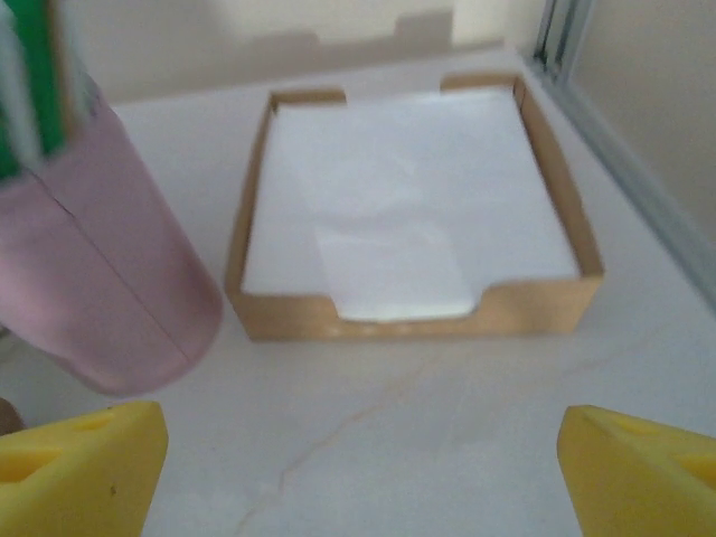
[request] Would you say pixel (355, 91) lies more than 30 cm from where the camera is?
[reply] Yes.
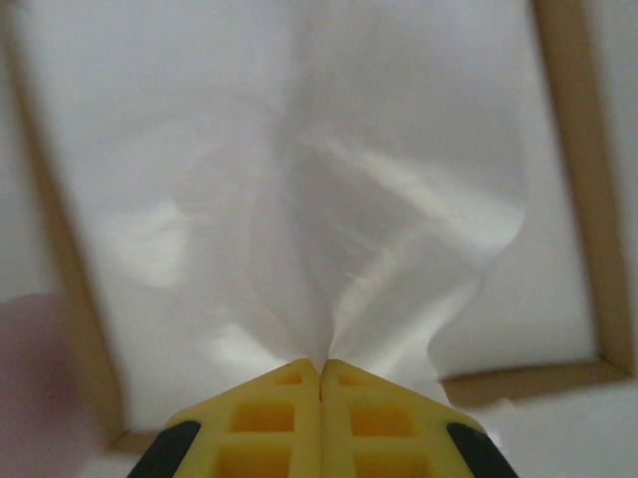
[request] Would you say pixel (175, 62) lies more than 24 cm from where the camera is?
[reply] No.
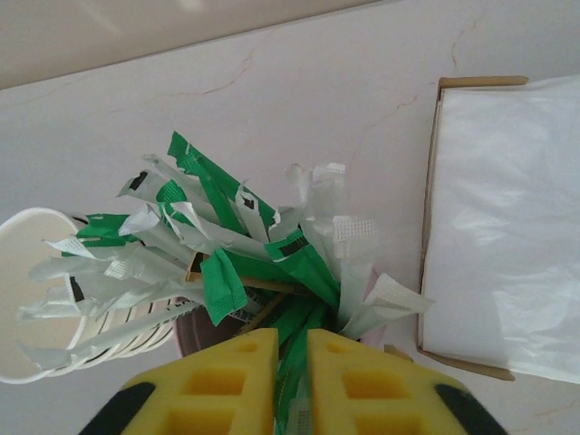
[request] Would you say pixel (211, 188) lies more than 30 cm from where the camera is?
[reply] No.
